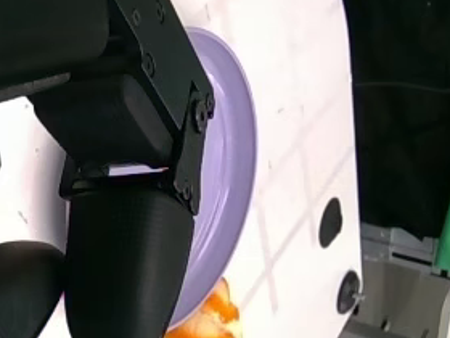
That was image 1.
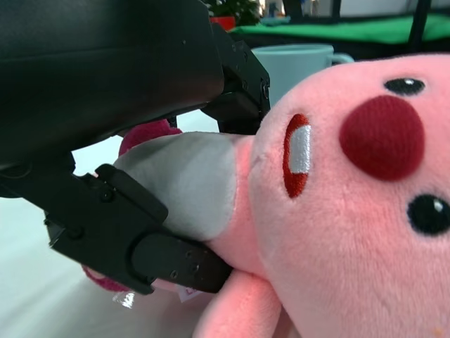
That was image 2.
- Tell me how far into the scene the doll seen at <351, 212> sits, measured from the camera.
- 6 cm from the camera.
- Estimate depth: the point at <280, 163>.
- It's about 8 cm away.
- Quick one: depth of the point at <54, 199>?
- About 7 cm from the camera.
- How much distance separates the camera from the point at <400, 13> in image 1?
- Around 91 cm.
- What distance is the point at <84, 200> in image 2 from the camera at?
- Roughly 7 cm from the viewpoint.
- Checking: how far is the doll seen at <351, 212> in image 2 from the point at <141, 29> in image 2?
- Around 7 cm.
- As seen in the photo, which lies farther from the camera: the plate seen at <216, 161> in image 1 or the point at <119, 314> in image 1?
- The farther one is the plate seen at <216, 161> in image 1.
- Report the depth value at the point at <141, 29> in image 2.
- That's 7 cm.
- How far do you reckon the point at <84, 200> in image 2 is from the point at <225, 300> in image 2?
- It's about 5 cm.
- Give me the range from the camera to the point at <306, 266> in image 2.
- That's 7 cm.
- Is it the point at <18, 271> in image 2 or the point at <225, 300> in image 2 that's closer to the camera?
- the point at <225, 300> in image 2
